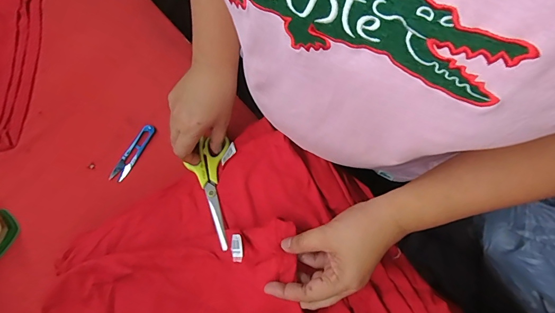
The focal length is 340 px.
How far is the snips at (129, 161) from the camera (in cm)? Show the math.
Opposite edges: (153, 126), (117, 180)
Physical span across the view ≈ 10.6 cm
Span in the image = √((153 − 117)² + (180 − 126)²) = 65 px
Depth = focal length × physical span / span in the image = 340 × 10.6 / 65 = 55.4 cm
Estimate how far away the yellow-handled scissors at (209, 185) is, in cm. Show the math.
Opposite edges: (226, 136), (224, 251)
Physical span across the view ≈ 16.6 cm
Span in the image = √((226 − 224)² + (251 − 136)²) = 115 px
Depth = focal length × physical span / span in the image = 340 × 16.6 / 115 = 49.1 cm
